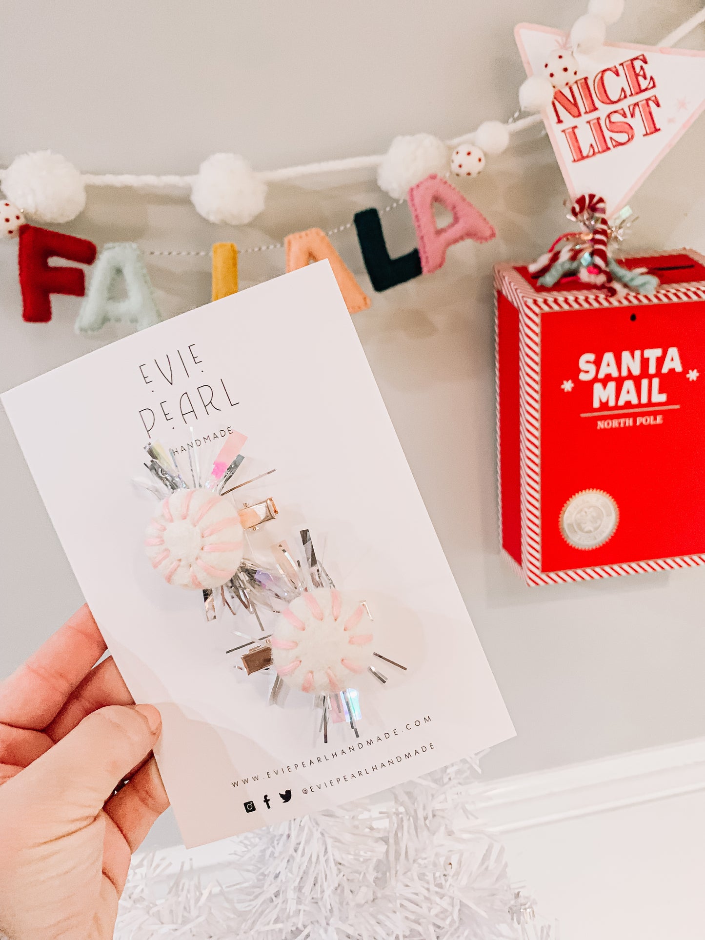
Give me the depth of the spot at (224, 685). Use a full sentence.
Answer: From where the picture was taken, the spot at (224, 685) is about 690 millimeters away.
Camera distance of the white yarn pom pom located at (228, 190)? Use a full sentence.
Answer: The white yarn pom pom located at (228, 190) appears at a camera distance of 775 millimeters.
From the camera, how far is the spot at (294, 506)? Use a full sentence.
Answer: The distance between the camera and the spot at (294, 506) comes out to 680 millimeters.
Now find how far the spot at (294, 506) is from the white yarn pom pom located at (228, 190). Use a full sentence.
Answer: From the white yarn pom pom located at (228, 190) to the spot at (294, 506) it is 321 millimeters.
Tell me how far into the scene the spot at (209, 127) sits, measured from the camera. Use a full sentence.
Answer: The camera sees the spot at (209, 127) at a depth of 800 millimeters.
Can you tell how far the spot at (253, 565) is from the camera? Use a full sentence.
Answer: From the lens, the spot at (253, 565) is about 687 millimeters away.
